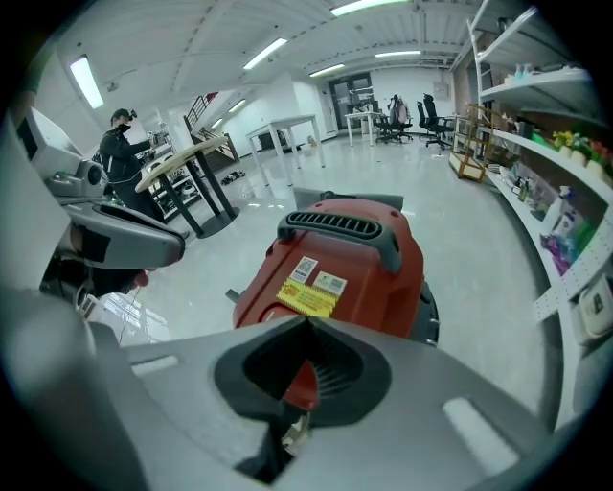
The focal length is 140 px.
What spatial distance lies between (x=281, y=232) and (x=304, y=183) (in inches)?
64.84

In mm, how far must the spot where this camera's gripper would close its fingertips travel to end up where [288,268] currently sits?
55

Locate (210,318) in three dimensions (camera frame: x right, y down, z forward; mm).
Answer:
(-510, 389, 619)

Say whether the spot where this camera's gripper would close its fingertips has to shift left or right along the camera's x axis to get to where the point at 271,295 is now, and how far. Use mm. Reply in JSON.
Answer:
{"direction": "left", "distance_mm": 30}

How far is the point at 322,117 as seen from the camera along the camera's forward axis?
4.59 m

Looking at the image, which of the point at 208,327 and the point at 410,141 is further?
the point at 410,141

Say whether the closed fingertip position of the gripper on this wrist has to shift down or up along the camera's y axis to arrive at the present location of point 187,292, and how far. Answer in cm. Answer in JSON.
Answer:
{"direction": "down", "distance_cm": 27.9}

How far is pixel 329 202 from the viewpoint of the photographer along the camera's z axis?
22.2 cm

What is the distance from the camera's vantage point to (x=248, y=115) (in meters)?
4.51

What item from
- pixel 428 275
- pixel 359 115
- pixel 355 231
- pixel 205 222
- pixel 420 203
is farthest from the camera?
pixel 359 115

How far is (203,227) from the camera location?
4.785 ft

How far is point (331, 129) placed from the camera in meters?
5.25

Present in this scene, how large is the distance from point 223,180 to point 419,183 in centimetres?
392.2

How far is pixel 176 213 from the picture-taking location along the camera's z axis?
8.517ft

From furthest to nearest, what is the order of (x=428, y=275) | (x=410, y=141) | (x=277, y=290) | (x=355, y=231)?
(x=410, y=141) > (x=428, y=275) > (x=277, y=290) > (x=355, y=231)

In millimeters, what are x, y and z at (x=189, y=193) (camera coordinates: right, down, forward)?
(-2664, -1149, 2594)

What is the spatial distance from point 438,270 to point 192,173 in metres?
1.97

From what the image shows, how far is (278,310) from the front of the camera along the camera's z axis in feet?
0.42

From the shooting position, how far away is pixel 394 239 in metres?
0.11

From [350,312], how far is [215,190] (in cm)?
155.0

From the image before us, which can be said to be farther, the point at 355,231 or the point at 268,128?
the point at 268,128

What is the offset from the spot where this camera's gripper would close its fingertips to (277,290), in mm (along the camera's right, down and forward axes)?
(-24, -6, 35)

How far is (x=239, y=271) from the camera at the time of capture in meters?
0.82

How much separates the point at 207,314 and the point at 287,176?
1560 millimetres

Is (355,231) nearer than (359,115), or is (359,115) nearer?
(355,231)

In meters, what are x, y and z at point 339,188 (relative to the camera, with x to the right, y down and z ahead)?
(0.308, -0.547, 1.338)

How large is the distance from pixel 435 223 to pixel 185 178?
158.92 inches
